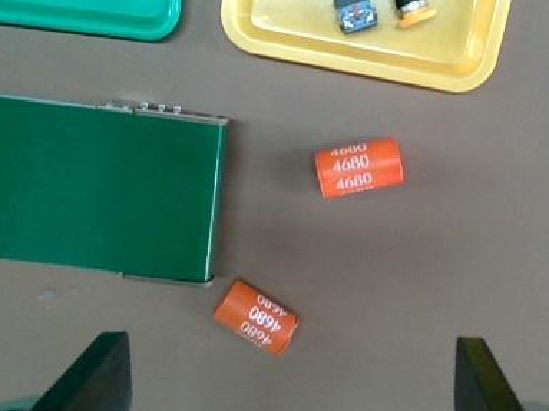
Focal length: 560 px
What would the orange cylinder @ (x=247, y=311) measure tip to tip?
It's 0.079 m long.
Can the hand, opened 0.09 m, get around the orange cylinder @ (x=247, y=311)?
yes
what is distance of the orange cylinder @ (x=247, y=311) to the camera
That's 0.561 m.
